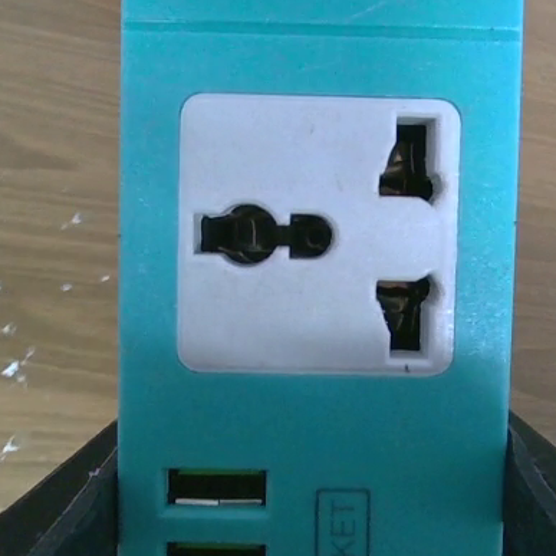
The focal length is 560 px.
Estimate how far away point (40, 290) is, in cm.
22.2
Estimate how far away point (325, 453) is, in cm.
7.6
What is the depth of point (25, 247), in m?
0.23
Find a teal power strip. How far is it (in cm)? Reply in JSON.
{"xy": [315, 408], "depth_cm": 7.6}
